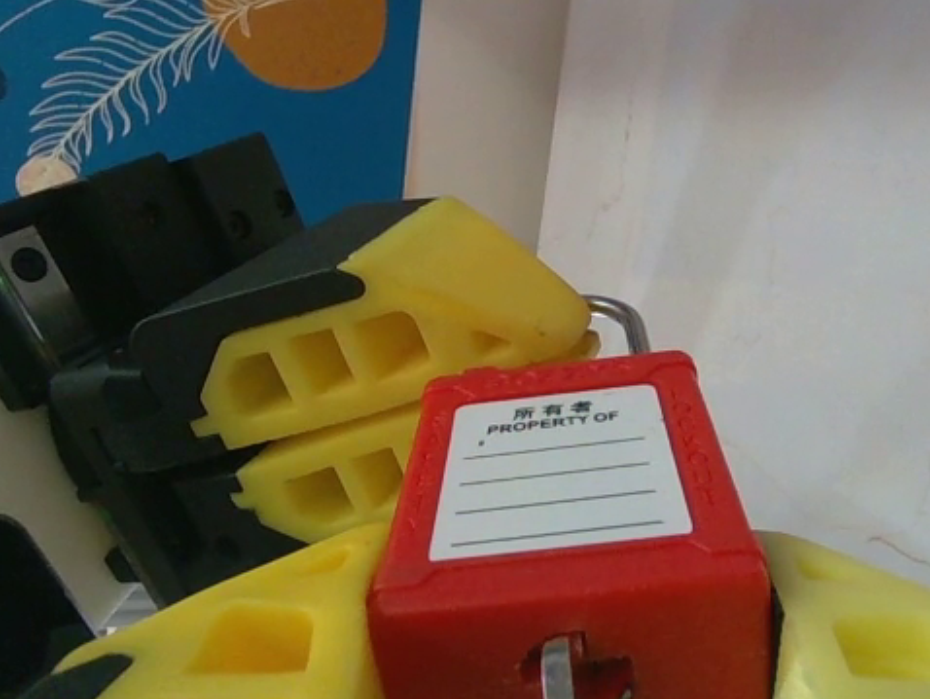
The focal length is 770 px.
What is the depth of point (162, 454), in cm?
12.9
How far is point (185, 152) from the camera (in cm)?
68.8
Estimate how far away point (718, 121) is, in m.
0.398
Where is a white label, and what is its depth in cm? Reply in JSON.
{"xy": [561, 470], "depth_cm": 8.5}
